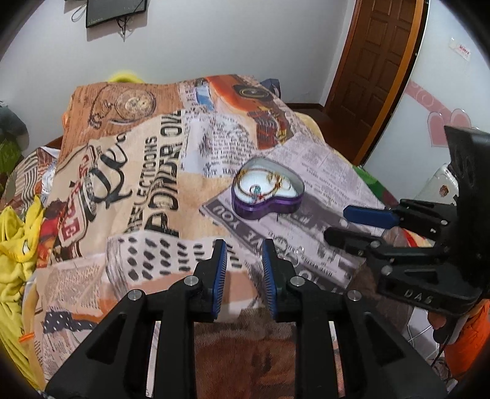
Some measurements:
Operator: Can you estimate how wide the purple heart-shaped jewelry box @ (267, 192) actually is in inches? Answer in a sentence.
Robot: The purple heart-shaped jewelry box @ (267, 192) measures 3.9 inches across.
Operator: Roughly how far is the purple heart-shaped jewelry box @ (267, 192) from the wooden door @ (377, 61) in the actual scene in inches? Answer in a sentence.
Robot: A straight line from the purple heart-shaped jewelry box @ (267, 192) to the wooden door @ (377, 61) would be 78.1 inches long.
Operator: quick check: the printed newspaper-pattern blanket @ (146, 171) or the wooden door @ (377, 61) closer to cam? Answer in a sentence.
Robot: Between the wooden door @ (377, 61) and the printed newspaper-pattern blanket @ (146, 171), the nearer to the camera turns out to be the printed newspaper-pattern blanket.
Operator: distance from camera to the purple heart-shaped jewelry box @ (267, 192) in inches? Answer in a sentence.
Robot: The range from the camera to the purple heart-shaped jewelry box @ (267, 192) is 10.3 inches.
